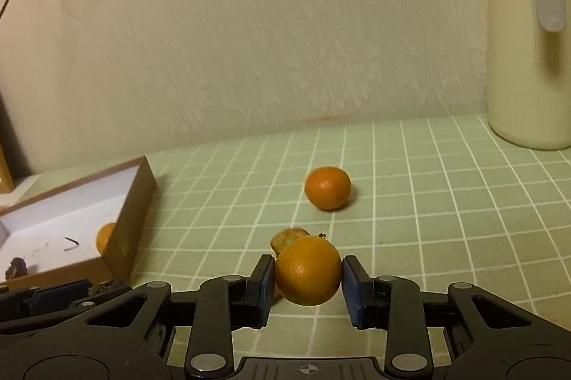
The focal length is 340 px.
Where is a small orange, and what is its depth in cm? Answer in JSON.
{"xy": [328, 184], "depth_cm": 30.9}
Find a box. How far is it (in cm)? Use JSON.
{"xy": [53, 229], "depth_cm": 40.0}
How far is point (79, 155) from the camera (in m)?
0.62
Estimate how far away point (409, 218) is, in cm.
29.2
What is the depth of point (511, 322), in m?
0.07
